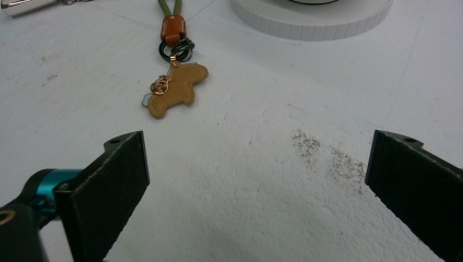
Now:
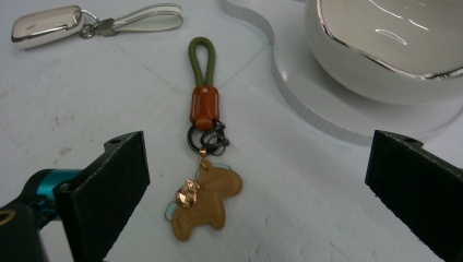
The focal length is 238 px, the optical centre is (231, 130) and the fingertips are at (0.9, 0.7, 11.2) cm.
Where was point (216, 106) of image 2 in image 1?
[182, 27]
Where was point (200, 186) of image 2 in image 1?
[171, 78]
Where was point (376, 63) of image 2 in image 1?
out of view
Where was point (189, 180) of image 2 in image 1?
[161, 75]
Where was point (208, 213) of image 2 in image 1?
[179, 95]
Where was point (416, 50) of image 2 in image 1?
out of view
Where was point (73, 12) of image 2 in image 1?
out of view
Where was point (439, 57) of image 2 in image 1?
out of view
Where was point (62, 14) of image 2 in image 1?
out of view
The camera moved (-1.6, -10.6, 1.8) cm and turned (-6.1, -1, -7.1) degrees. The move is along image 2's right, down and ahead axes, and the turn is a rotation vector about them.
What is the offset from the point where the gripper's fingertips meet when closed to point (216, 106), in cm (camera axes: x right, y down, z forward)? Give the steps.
Match in image 1: (182, 27)
Lens distortion: small
Without the rotation = (182, 27) rotated by (6.1, 1, 7.1) degrees = (199, -10)
Shift in y = -10 − 106 = -116 px
Pixels from centre = -10 − 130 = -140 px
Depth = (focal length × move down − pixels from centre × move ahead) / shift = (238 × (-10.6) − (-140) × 1.8) / (-116) = (-2522.8 − (-252)) / (-116) = -2270.8 / (-116) = 19.6 cm
Right of the camera = (x − centre x) × depth / focal length = (216 − 231) × 19.6 / 238 = -1.2 cm
Down from the camera = (y − centre y) × depth / focal length = (106 − 130) × 19.6 / 238 = -2.0 cm
From the fingertips = (right, down, depth) − fingertips = (-1.2, -2.0, 19.6) − (0.9, 0.7, 11.2) = (-2.1, -2.7, 8.4) cm
Is that point where the fingertips would close? no
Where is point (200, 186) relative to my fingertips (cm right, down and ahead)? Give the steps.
Match in image 1: (171, 78)
Lens distortion: small
Without the rotation = (171, 78) rotated by (6.1, 1, 7.1) degrees = (182, 44)
Shift in y = 44 − 186 = -142 px
Pixels from centre = 44 − 130 = -86 px
Depth = (focal length × move down − pixels from centre × move ahead) / shift = (238 × (-10.6) − (-86) × 1.8) / (-142) = (-2522.8 − (-154.8)) / (-142) = -2368 / (-142) = 16.7 cm
Right of the camera = (x − centre x) × depth / focal length = (200 − 231) × 16.7 / 238 = -2.2 cm
Down from the camera = (y − centre y) × depth / focal length = (186 − 130) × 16.7 / 238 = 3.9 cm
From the fingertips = (right, down, depth) − fingertips = (-2.2, 3.9, 16.7) − (0.9, 0.7, 11.2) = (-3.1, 3.2, 5.5) cm
Is that point where the fingertips would close? no
